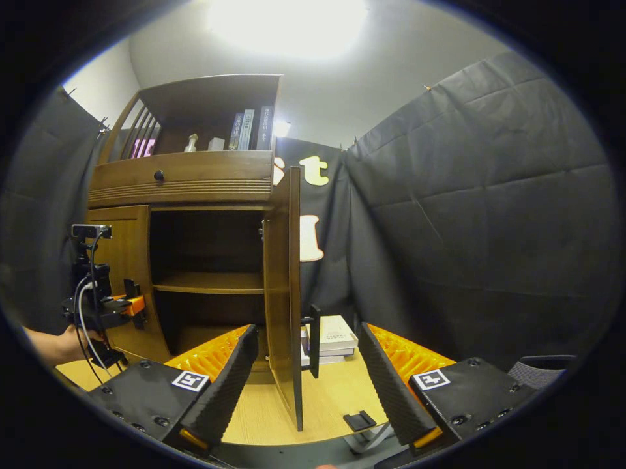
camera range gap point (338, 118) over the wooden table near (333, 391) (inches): 45.0
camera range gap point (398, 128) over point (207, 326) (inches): 6.9
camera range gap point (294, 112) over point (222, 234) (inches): 26.8
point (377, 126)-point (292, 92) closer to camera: point (377, 126)
